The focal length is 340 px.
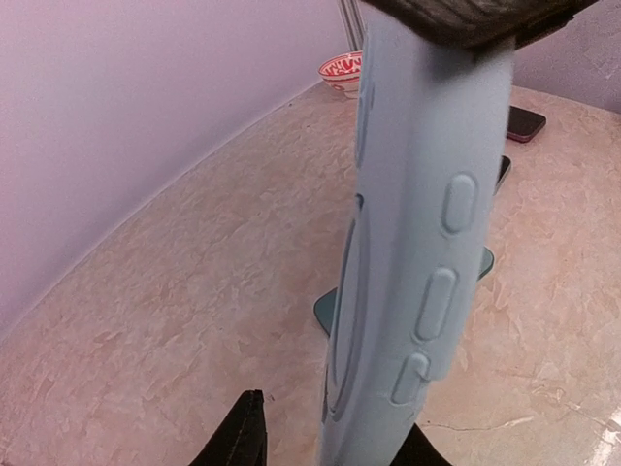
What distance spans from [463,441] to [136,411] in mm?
268

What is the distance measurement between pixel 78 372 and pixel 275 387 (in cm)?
24.8

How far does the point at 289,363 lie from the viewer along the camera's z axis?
253 millimetres

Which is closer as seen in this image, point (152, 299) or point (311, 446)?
point (311, 446)

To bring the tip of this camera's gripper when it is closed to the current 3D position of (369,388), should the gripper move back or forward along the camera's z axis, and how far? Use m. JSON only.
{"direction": "back", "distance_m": 0.039}

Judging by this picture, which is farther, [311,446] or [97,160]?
[97,160]

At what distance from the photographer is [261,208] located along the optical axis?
404 millimetres

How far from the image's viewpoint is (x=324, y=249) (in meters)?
0.328

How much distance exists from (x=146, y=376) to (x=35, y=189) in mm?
352

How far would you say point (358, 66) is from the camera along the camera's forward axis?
0.561m

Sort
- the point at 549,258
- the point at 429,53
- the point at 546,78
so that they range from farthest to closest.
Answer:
the point at 546,78, the point at 549,258, the point at 429,53

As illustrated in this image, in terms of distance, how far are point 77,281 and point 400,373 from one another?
20.73 inches

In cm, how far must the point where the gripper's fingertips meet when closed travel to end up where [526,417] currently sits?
16.9

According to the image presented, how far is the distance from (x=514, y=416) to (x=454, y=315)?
0.641 feet

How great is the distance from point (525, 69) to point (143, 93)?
64.6 cm

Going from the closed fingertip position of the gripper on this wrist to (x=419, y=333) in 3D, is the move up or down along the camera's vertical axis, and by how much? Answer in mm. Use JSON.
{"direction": "up", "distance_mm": 35}

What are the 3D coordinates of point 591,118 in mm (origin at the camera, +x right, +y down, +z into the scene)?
(384, -158, 342)

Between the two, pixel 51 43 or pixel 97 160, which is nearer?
pixel 51 43

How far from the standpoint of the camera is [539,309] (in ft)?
0.705

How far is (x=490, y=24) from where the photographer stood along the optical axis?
0.033 metres

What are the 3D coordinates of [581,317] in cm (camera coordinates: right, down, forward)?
(20.2, 6.3, 19.6)

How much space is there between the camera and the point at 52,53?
0.345 m

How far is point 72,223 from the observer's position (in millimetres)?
460

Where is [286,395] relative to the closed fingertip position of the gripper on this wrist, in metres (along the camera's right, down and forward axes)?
(-0.020, 0.069, 0.140)

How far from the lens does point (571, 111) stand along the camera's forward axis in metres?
0.366

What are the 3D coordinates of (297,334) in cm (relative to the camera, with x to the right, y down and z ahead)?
(-1.1, 8.1, 27.0)

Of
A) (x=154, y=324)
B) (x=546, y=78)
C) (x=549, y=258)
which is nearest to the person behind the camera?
(x=549, y=258)
